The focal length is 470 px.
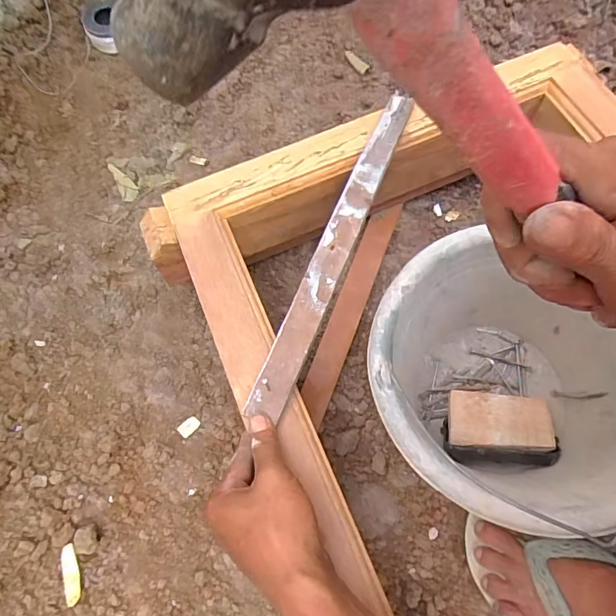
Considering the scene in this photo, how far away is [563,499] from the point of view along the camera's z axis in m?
0.36

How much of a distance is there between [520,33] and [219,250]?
665mm

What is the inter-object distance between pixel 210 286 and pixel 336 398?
206 mm

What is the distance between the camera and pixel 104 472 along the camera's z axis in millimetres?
525

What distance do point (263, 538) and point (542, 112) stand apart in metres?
0.53

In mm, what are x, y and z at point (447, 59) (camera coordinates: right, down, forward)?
(37, -67, 127)

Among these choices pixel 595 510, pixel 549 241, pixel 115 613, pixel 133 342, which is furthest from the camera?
pixel 133 342

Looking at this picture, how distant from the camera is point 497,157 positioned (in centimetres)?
16.2

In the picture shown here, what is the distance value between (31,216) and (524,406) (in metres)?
0.68

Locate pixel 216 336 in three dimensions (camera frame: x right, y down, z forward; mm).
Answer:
(-85, 27, 441)

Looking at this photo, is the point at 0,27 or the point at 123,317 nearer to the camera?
the point at 123,317

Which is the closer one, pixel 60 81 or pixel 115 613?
pixel 115 613

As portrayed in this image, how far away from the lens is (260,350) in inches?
16.94

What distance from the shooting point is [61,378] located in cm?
57.3

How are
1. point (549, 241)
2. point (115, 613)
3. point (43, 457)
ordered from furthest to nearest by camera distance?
point (43, 457) → point (115, 613) → point (549, 241)

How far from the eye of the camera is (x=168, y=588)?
1.546ft

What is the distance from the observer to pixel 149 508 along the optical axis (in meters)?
0.51

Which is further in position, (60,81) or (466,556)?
(60,81)

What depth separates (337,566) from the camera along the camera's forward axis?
353 mm

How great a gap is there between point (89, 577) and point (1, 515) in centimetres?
12.1

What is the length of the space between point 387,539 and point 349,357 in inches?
7.94

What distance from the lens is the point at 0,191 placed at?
68.6cm

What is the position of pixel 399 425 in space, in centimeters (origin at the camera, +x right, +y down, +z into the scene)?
(7.3, 9.5, 38.1)
